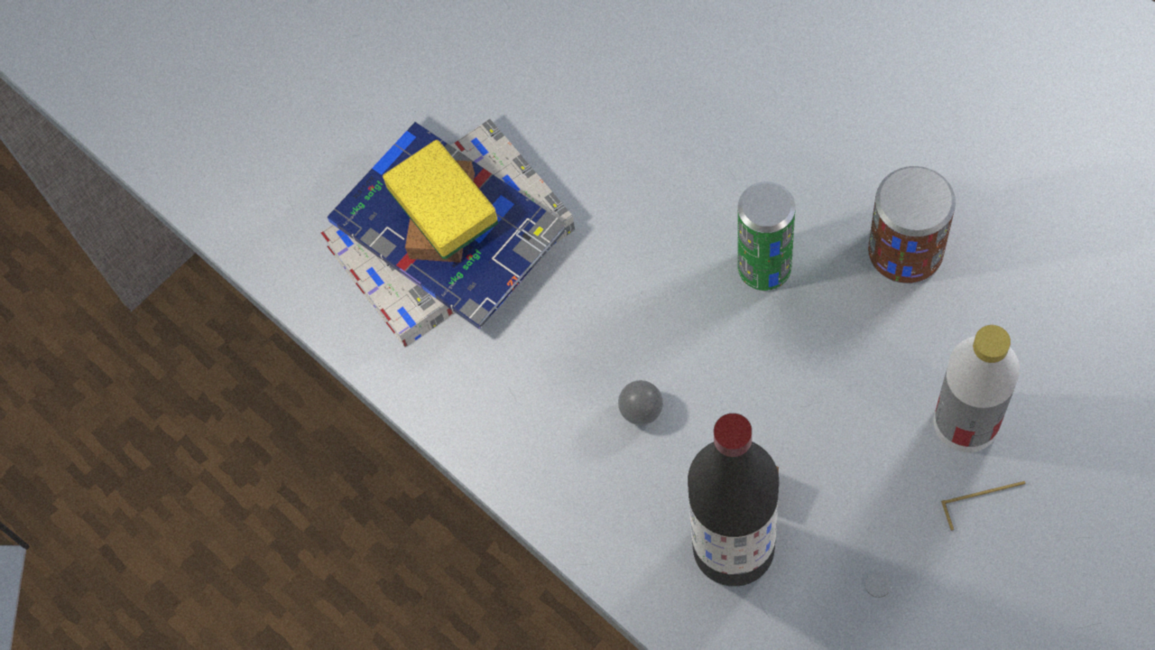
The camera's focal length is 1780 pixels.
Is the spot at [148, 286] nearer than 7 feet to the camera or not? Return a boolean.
False
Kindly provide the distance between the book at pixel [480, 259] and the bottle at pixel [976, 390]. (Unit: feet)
1.6 feet
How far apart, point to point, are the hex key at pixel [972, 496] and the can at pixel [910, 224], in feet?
0.8 feet
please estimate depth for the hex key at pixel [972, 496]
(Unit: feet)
5.4 feet
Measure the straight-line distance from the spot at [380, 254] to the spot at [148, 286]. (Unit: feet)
3.7 feet
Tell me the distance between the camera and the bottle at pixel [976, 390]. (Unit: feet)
5.1 feet
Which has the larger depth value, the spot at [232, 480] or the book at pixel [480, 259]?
The spot at [232, 480]
